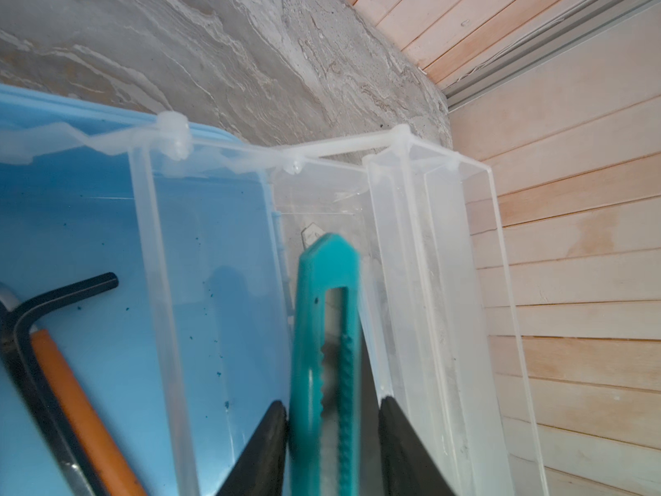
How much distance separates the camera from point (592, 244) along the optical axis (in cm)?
43.2

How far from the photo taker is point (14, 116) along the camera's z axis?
0.083 m

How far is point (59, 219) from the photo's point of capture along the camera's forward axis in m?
0.134

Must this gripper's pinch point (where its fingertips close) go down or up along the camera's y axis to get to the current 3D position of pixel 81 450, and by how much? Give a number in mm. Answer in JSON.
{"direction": "down", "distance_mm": 29}

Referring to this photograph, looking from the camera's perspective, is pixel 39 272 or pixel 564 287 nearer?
pixel 39 272

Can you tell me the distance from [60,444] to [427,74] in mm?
634

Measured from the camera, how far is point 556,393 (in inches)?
17.91

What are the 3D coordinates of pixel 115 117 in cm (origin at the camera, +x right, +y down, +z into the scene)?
(-7.3, -4.1, 9.6)

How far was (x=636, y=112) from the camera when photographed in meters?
0.403

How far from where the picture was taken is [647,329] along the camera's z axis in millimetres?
388

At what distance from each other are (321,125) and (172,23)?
5.20 inches

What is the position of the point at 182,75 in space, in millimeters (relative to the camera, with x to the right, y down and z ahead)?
(-99, -107, 189)

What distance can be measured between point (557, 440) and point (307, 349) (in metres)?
0.596

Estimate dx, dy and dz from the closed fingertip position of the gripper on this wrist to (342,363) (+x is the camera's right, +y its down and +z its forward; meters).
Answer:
(0.004, -0.016, 0.002)

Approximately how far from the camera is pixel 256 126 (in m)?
0.224

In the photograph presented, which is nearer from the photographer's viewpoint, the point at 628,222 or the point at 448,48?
the point at 628,222

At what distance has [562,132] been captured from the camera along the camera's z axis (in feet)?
1.511

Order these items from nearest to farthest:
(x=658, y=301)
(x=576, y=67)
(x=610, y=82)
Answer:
1. (x=658, y=301)
2. (x=610, y=82)
3. (x=576, y=67)

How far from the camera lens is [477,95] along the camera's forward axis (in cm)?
54.7

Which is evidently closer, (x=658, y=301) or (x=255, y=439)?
(x=255, y=439)

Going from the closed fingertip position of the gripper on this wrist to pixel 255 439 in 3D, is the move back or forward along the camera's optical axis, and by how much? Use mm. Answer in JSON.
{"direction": "back", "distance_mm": 18}

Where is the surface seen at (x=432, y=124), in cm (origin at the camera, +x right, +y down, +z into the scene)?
(16.9, -19.1, 46.7)

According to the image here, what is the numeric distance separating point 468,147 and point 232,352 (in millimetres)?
574

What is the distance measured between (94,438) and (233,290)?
92 mm

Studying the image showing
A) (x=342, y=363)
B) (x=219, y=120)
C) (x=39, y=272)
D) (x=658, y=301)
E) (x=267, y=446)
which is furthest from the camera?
(x=658, y=301)

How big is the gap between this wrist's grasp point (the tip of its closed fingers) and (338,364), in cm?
1.6
